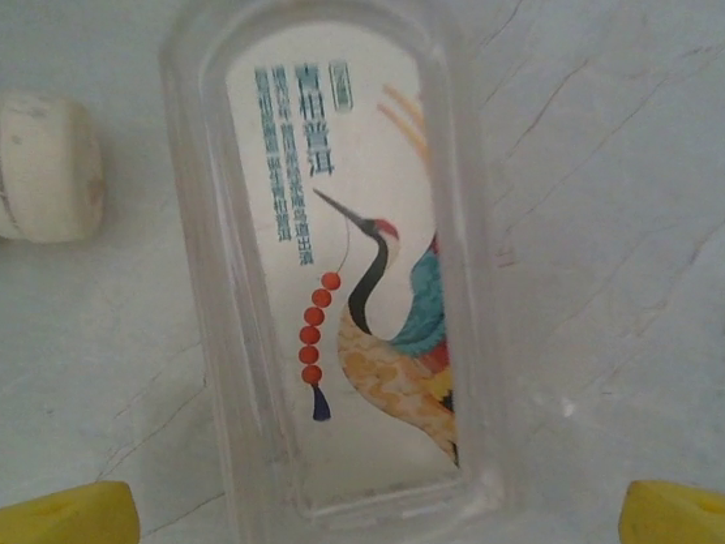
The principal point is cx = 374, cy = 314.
Locate the crane-label bottle relative to the gripper fingertips. Express the answer as x, y, z in mm on the camera axes x right, y down, z forward. -> (-6, -39, -13)
